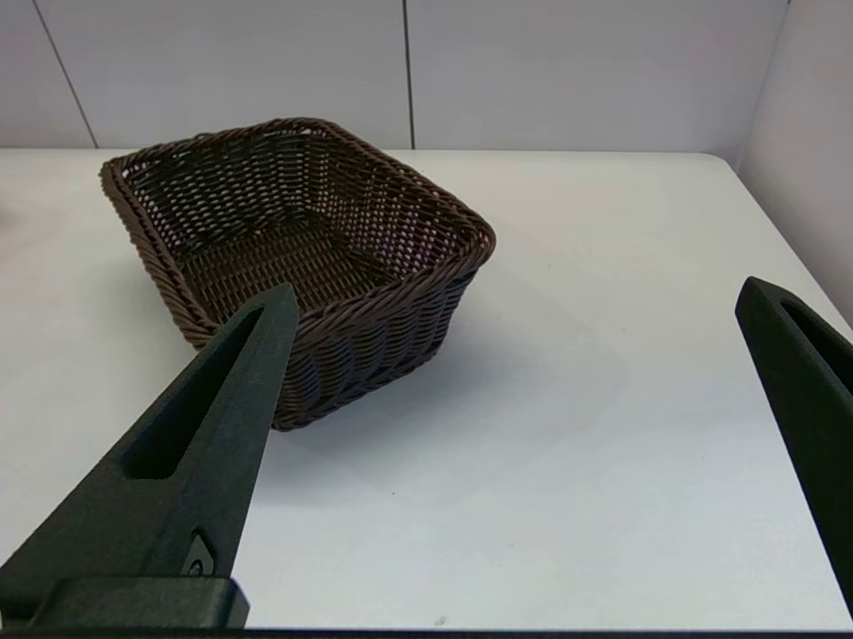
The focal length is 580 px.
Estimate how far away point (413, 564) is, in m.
0.308
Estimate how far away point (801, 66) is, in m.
0.583
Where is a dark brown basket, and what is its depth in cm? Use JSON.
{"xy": [262, 205], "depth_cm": 53.8}
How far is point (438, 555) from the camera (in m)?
0.312
